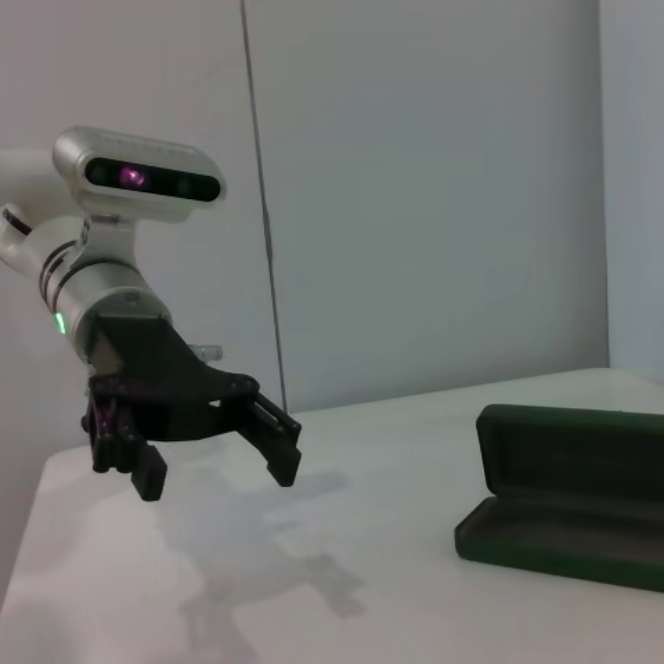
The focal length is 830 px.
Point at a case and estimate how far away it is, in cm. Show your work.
Pixel: (603, 505)
Endpoints: (594, 581), (619, 412)
Apparent size = √((619 - 594)² + (581 - 412)²) = 171 px
Physical size ≈ 10.4 cm
Depth = focal length · physical size / apparent size = 830 · 10.4 / 171 = 50.5 cm
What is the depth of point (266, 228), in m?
0.807
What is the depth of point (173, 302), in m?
0.788
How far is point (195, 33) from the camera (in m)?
0.758
